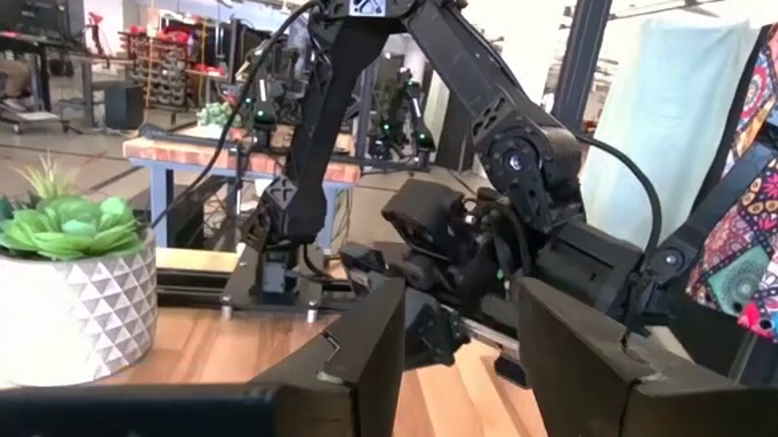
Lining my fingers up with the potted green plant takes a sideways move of 319 millimeters left.
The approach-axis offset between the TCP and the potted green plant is 242 millimeters.
